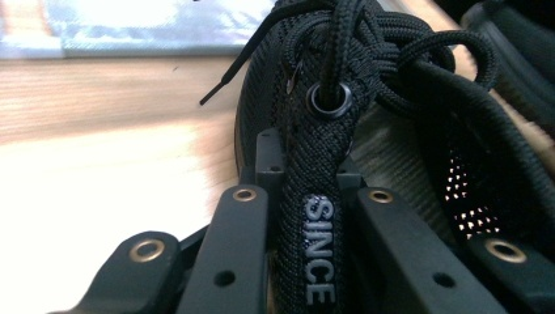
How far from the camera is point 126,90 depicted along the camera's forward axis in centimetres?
16.9

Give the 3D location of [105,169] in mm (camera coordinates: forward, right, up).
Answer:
(140, -86, -6)

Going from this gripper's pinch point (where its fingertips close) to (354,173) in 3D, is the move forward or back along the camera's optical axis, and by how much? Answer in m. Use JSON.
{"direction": "back", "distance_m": 0.022}

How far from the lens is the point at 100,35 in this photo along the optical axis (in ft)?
0.588

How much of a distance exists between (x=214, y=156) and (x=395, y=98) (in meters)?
0.104

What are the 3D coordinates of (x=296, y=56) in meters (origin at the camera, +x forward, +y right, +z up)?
(0.102, 0.007, 0.036)

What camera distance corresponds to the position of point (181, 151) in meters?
0.162

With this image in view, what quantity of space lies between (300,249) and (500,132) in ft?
0.224

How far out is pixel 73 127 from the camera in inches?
5.72

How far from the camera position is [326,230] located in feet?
0.250

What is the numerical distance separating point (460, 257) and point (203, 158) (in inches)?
5.26

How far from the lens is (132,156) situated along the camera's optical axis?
0.490 ft

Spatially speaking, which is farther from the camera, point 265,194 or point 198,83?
point 198,83

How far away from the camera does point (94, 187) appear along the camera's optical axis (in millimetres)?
134

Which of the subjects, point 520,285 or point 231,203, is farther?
point 231,203

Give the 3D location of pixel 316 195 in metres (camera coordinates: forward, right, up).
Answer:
(0.079, 0.011, -0.011)

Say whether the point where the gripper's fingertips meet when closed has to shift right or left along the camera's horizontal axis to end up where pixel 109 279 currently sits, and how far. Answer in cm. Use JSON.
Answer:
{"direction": "left", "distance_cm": 3.6}

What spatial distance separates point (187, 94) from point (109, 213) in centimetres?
8.9

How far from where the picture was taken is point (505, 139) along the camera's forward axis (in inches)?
3.23

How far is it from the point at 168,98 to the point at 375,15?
0.417 feet

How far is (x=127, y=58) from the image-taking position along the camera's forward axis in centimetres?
18.2

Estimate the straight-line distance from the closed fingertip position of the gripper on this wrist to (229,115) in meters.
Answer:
0.093

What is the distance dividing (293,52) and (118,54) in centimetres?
13.5

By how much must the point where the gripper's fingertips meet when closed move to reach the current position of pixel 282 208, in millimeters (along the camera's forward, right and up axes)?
(-27, -3, -19)

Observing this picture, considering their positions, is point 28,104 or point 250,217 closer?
point 250,217

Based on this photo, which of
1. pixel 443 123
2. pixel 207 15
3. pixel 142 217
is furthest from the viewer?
pixel 207 15

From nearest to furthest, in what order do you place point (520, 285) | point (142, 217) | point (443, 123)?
1. point (520, 285)
2. point (443, 123)
3. point (142, 217)
